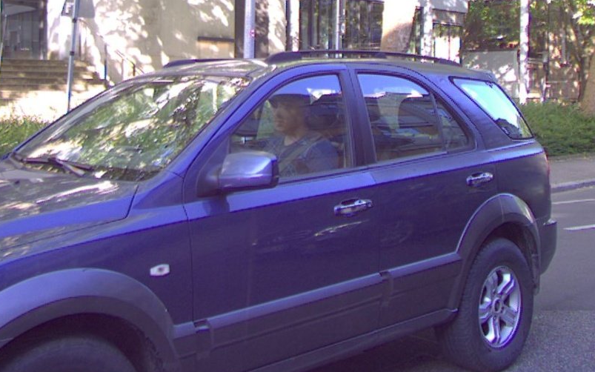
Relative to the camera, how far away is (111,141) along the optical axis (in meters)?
3.35

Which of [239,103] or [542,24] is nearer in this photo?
[239,103]

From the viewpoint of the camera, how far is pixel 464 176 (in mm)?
4020

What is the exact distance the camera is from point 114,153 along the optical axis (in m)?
3.09

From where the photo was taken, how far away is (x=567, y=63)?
167 feet

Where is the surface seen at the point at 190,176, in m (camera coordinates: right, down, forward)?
(-0.68, -0.06, 4.65)

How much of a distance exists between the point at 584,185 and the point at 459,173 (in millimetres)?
10680

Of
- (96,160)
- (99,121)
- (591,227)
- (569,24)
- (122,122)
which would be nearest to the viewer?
(96,160)

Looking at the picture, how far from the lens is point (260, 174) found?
3910 millimetres

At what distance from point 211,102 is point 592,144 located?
1739 centimetres

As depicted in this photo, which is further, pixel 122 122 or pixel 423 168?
pixel 423 168

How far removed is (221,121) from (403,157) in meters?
1.08

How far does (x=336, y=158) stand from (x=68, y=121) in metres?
1.40

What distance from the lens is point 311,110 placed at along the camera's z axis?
384cm

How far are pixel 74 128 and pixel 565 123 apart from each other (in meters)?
16.8

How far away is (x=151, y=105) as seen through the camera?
3378 millimetres

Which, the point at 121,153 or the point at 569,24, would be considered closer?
the point at 121,153

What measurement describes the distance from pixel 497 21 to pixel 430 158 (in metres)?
39.9

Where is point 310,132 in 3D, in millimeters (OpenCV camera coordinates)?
(56, -267, 3791)

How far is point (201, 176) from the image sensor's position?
4.58 metres

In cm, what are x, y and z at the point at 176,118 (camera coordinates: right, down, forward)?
(-53, -28, 314)

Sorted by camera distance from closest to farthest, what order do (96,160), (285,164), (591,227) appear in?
(96,160), (285,164), (591,227)

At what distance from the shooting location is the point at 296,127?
374cm
